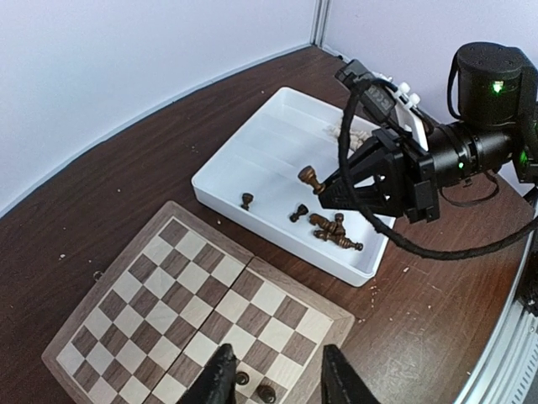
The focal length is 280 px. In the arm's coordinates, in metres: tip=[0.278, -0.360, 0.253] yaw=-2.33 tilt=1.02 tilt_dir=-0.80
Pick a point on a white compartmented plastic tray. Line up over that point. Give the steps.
White compartmented plastic tray: at (288, 136)
Where the gripper would land: (267, 371)
Gap right in the picture ≈ 0.029 m
Gap up in the picture ≈ 0.365 m
Picture right, in the arm's axes = (cos(yaw), sin(yaw)) = (cos(-2.33), sin(-2.33)) = (-0.688, -0.725)
Picture up, in the arm's axes = (-sin(yaw), cos(yaw)) = (0.725, -0.688)
Move = gap right × picture right + gap up × picture up = 0.029 × (-0.688, -0.725) + 0.365 × (0.725, -0.688) = (0.245, -0.272) m
Goal = tip + move = (0.278, -0.360) + (0.245, -0.272) = (0.523, -0.632) m
Distance to move = √(0.245² + (-0.272)²) = 0.366 m
Already lined up (within 0.02 m)? 0.366 ≥ 0.02, so no
